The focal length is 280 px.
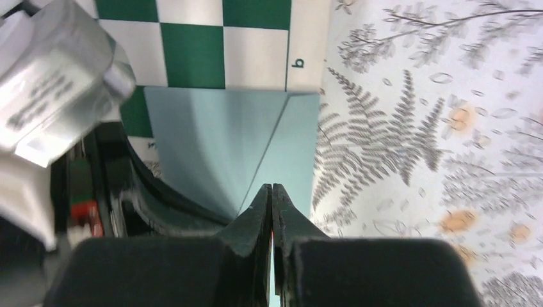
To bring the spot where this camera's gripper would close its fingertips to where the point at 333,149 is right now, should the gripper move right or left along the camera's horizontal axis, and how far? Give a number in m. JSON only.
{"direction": "right", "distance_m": 0.040}

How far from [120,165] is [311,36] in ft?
0.39

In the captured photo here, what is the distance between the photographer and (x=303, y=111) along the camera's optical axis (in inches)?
6.75

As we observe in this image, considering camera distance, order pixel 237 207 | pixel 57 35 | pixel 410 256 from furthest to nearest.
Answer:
1. pixel 237 207
2. pixel 57 35
3. pixel 410 256

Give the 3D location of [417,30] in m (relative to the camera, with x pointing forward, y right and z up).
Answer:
(0.146, 0.076, 0.067)

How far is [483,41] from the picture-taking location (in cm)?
14.5

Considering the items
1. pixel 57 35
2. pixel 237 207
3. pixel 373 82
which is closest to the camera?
pixel 57 35

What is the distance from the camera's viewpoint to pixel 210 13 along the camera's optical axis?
0.497 feet

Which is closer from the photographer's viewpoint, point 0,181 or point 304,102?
point 0,181

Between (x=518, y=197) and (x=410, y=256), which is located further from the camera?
(x=518, y=197)

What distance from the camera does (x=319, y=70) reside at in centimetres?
15.9

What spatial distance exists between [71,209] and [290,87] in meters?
0.12

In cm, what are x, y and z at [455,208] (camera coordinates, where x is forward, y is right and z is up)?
(19.5, 12.9, -3.7)

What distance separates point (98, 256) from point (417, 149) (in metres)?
0.18

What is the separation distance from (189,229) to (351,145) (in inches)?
4.48

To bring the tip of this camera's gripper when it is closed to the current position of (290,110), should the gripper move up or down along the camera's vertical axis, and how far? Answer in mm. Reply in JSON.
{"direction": "up", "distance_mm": 47}

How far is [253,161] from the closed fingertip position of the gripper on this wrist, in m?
0.05

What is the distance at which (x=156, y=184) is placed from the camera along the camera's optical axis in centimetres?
16.6

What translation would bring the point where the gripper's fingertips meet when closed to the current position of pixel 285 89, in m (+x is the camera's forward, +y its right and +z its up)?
(0.018, 0.008, 0.059)

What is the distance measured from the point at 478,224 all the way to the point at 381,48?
149mm

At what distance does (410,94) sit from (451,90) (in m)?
0.02

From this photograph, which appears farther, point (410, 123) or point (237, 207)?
point (237, 207)

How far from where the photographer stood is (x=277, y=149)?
0.607ft

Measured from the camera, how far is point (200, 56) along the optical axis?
0.16m

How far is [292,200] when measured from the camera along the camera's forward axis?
0.20 m

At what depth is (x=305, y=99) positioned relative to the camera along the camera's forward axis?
168 millimetres

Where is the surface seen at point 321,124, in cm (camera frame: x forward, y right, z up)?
(17.6, 3.0, 2.0)
